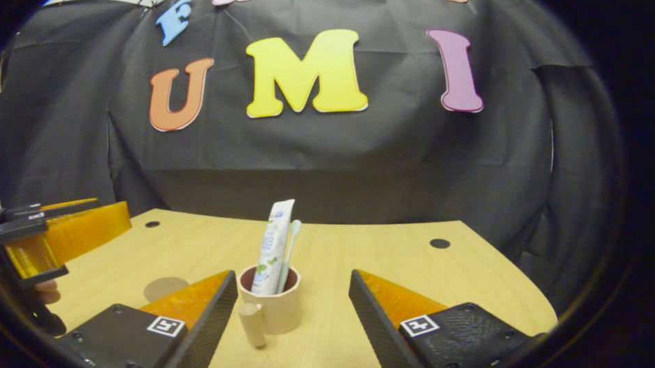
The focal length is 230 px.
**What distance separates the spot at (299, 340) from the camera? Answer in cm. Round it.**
21 cm

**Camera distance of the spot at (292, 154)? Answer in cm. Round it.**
58 cm

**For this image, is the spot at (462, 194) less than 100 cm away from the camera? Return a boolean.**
true

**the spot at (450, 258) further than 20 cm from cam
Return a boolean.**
true

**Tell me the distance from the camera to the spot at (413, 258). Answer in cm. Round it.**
41 cm

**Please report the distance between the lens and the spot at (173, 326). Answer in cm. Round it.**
5 cm

